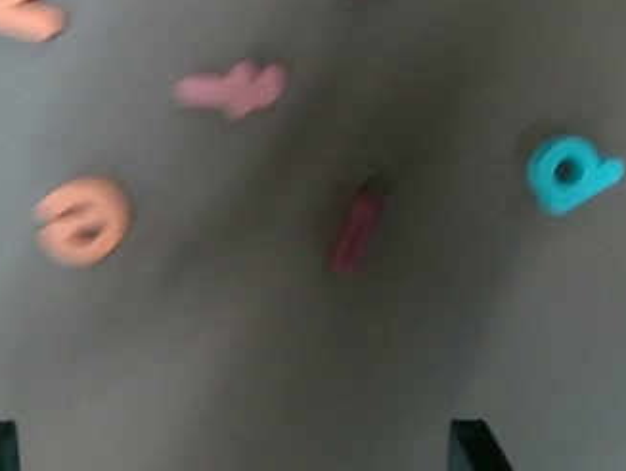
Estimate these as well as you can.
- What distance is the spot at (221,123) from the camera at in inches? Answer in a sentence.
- Relative to the camera, the spot at (221,123) sits at a depth of 9.6 inches.
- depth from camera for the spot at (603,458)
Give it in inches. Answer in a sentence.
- The camera is separated from the spot at (603,458) by 12.0 inches.
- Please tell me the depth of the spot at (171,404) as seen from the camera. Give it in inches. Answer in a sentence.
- In camera coordinates, the spot at (171,404) has a depth of 10.2 inches.
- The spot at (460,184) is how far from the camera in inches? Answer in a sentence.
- In this image, the depth of the spot at (460,184) is roughly 10.6 inches.
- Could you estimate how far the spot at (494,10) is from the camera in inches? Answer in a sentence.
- The spot at (494,10) is at a depth of 10.1 inches.
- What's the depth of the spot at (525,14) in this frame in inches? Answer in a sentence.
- The camera is separated from the spot at (525,14) by 10.3 inches.
